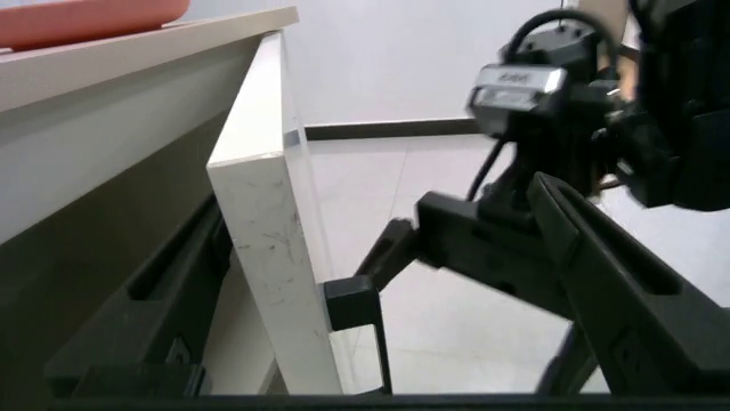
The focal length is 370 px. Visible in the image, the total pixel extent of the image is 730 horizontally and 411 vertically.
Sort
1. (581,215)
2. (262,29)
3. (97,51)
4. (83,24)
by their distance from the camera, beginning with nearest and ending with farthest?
1. (581,215)
2. (97,51)
3. (83,24)
4. (262,29)

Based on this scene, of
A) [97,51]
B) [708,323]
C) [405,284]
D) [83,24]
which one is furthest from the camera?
[405,284]

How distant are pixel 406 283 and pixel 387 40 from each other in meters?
1.16

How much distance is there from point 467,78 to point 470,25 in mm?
220

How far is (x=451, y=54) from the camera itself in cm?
168.6

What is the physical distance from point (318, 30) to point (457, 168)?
2.926 ft

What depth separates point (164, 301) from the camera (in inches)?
3.04

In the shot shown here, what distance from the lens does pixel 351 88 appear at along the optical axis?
5.964 ft

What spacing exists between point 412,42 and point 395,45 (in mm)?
77

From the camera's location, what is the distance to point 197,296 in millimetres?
90

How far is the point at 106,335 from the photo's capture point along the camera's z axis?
0.07m

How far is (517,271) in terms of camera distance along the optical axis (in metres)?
0.21

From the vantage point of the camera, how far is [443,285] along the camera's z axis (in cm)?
104.9

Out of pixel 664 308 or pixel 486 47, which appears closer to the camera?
pixel 664 308

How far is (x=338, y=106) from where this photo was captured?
1873 mm

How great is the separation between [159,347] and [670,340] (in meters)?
0.10

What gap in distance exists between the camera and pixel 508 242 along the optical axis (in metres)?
0.21

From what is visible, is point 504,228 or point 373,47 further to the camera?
point 373,47

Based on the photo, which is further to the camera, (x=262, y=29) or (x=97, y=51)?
(x=262, y=29)

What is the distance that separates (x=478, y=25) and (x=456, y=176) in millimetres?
681

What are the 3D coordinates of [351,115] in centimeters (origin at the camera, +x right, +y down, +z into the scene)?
(-6.2, -47.1, 188.9)

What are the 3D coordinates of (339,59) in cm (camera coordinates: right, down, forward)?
(-11.7, -70.2, 175.6)

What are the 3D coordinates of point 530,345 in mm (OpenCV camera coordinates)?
(403, 329, 895)
